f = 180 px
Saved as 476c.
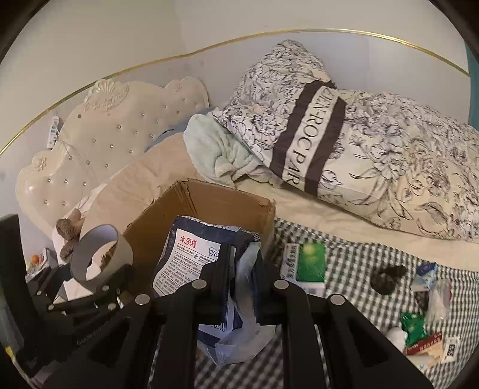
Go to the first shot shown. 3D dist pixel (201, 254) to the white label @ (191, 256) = 12 mm.
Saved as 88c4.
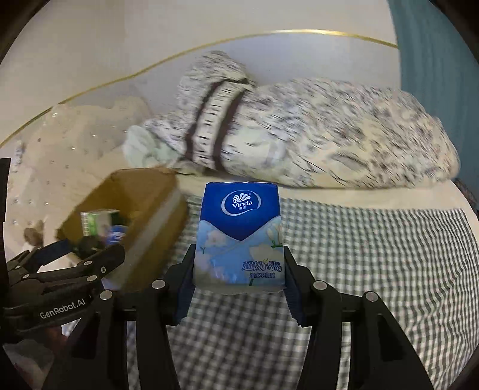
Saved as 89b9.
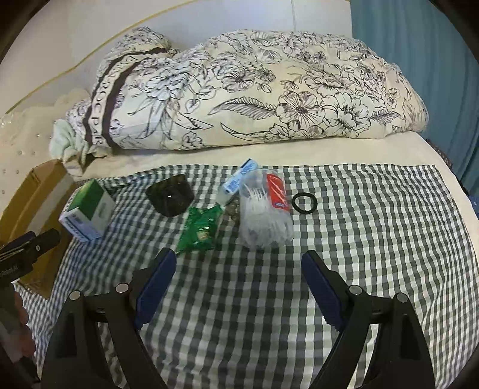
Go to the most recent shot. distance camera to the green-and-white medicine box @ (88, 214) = 246 mm.
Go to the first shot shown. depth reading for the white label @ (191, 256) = 148 mm.
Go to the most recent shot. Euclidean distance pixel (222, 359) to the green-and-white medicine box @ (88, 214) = 306 mm.
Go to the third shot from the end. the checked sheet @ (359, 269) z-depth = 317 mm.
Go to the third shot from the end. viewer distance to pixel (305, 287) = 254 mm.
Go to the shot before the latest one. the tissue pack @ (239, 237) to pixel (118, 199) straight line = 495 mm.
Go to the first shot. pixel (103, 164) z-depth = 854 mm.
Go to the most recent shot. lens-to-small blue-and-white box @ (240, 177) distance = 264 mm.
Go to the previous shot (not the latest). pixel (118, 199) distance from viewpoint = 452 mm.
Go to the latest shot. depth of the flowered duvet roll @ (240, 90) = 326 mm.
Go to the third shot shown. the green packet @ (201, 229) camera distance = 233 mm.
